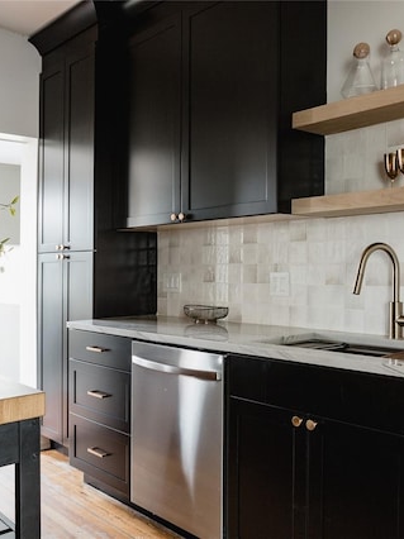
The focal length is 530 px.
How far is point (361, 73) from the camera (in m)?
2.27
